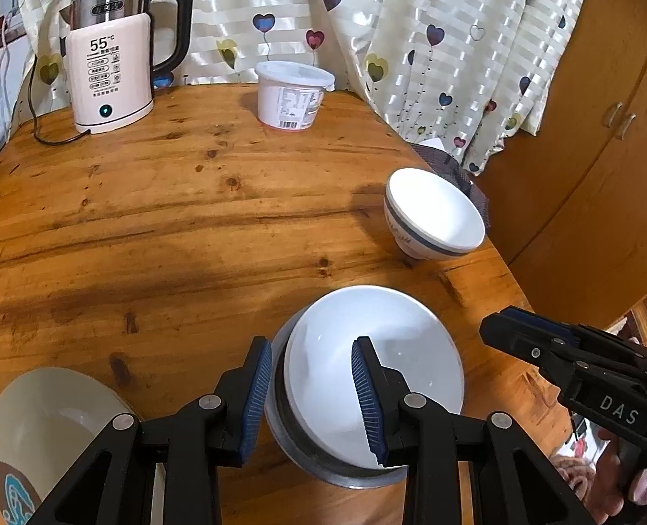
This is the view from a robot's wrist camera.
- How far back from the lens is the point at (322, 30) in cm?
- ~50.9 cm
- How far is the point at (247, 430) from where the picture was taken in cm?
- ~7.1 cm
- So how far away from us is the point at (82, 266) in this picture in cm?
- ~19.8 cm
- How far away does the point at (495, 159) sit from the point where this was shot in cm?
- ~88.0 cm
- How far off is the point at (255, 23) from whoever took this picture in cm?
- ~44.7 cm
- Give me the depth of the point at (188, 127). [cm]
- ~36.4 cm
